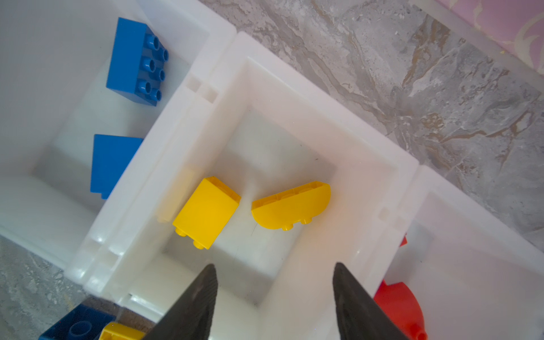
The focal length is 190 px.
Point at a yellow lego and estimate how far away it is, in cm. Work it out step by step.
Pixel: (206, 213)
Edge pixels: (188, 200), (224, 225)
Apparent span = sqrt((224 - 188)^2 + (225 - 200)^2) = 44 px
Actual span: about 3.1 cm
Depth = focal length * actual span / apparent span = 190 * 3.1 / 44 = 13.4 cm
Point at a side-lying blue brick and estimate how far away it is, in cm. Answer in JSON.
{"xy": [136, 74], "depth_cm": 13.5}
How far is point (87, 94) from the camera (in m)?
0.162
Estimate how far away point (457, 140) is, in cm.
20.0
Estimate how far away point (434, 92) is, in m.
0.197
